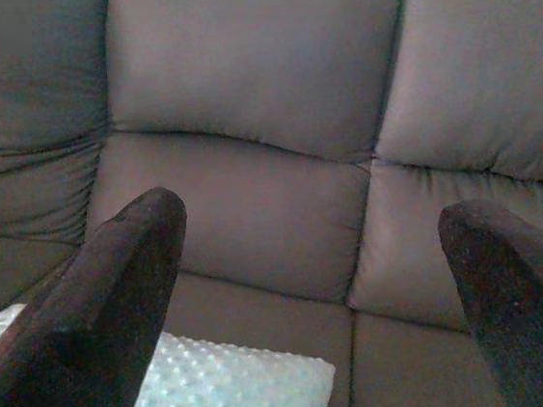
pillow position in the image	column 231, row 388
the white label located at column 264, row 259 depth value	not found
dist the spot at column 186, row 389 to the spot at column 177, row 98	0.476 meters
